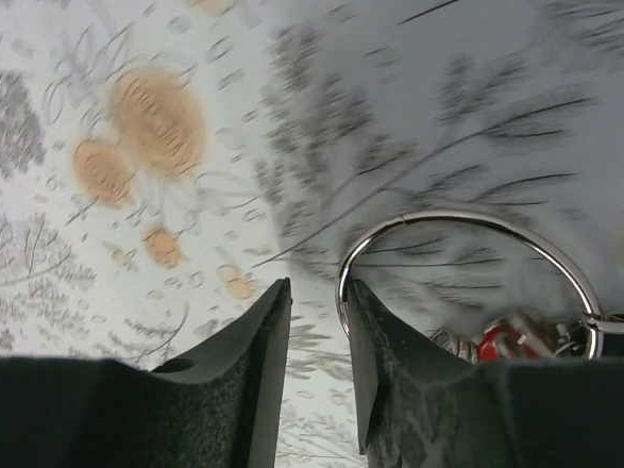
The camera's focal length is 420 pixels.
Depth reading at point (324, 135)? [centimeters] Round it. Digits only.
13
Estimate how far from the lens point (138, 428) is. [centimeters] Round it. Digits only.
4
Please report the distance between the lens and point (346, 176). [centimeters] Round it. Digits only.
13
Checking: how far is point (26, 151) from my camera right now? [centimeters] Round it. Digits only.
18
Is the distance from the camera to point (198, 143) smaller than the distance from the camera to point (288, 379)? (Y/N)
Y.
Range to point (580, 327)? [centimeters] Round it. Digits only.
12
